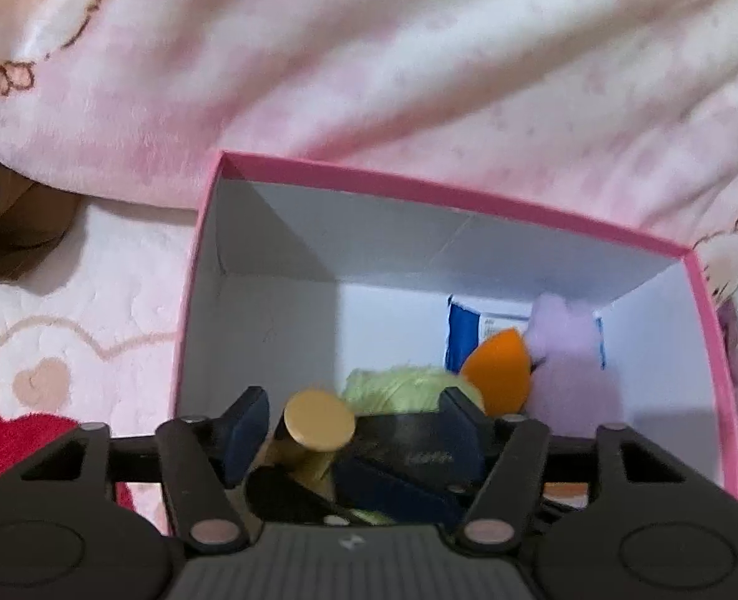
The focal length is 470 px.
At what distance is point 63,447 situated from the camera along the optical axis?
7.7 centimetres

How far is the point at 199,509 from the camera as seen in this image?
0.065 meters

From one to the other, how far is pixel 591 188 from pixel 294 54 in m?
0.188

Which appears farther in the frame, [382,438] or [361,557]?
[382,438]

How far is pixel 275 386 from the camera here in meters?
0.250

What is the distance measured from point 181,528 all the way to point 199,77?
184 millimetres

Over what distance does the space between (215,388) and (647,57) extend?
0.983 feet

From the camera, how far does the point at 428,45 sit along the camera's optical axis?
0.618ft

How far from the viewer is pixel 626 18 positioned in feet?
0.582

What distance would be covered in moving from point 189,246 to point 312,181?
117mm

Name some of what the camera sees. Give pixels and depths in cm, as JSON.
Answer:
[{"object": "gold cap", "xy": [318, 422], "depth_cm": 14.7}, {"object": "pink blanket", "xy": [407, 28], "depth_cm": 18.3}, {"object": "pink box", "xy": [445, 196], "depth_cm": 20.4}]

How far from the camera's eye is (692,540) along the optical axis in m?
0.052

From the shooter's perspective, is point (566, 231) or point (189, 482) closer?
point (189, 482)

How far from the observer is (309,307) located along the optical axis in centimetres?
27.4

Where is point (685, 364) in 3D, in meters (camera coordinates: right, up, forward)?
(0.205, -0.041, 0.247)

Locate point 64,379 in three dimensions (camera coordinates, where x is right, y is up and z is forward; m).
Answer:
(-0.168, -0.044, 0.214)

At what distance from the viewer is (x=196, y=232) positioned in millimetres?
158

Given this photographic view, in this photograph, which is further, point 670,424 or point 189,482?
point 670,424
